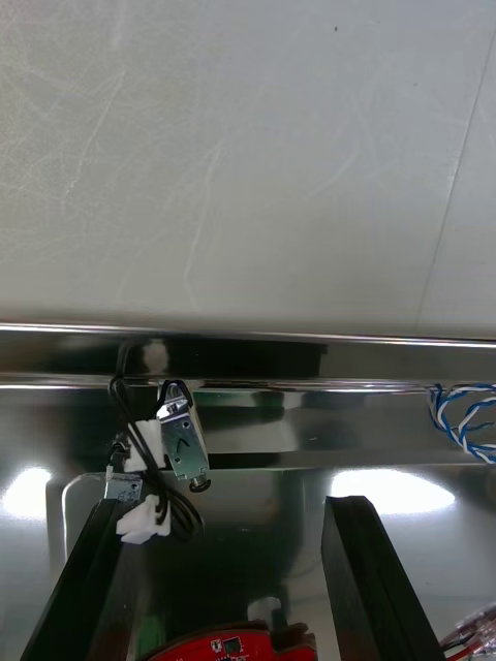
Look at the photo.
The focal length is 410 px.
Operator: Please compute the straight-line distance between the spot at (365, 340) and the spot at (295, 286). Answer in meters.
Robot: 0.030
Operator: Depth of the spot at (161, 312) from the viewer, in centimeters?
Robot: 11.8
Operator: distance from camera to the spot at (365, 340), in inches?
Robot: 5.1
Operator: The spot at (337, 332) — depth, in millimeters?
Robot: 128
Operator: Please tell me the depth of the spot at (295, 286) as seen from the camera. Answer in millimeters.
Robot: 121
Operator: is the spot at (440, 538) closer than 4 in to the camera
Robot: Nope.
